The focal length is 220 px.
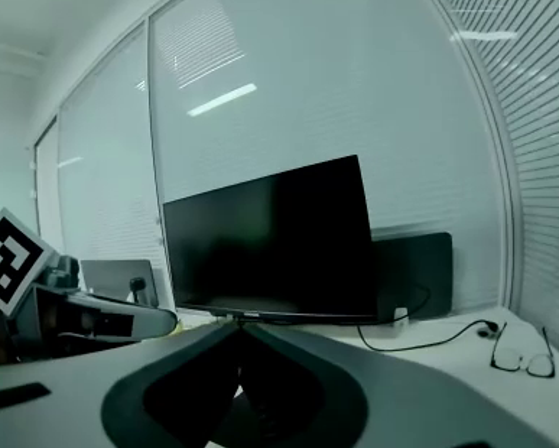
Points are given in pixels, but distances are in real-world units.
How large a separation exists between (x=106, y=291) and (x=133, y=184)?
694 mm

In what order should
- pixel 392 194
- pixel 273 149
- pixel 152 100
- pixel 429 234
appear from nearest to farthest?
pixel 429 234 → pixel 392 194 → pixel 273 149 → pixel 152 100

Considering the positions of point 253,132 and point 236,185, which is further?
point 253,132

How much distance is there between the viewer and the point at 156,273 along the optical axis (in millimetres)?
926

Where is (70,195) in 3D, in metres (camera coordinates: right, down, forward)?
(-1.626, -0.208, 1.229)

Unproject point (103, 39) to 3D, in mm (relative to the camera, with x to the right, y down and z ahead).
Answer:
(-1284, -1427, 1000)

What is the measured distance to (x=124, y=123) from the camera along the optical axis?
951 mm

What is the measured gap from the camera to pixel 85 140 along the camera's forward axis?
3.643ft

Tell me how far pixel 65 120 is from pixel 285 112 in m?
2.01

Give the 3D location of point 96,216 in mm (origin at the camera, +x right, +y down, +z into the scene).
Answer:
(-1163, -40, 1096)

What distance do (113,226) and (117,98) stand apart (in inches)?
30.90

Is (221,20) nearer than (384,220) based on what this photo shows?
No

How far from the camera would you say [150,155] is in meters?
0.89

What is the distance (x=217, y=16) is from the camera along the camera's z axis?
28.71 inches

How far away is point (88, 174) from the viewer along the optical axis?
110.7 cm

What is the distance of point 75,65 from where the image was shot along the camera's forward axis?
1.15m

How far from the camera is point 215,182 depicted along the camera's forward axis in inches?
31.34

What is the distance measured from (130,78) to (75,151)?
80.0cm

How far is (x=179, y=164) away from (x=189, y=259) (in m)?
0.45

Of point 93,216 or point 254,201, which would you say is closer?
point 254,201

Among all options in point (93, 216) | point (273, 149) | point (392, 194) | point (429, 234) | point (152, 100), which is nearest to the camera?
point (429, 234)

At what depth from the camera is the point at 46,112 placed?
4.569 feet

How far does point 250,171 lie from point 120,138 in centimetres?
86.3
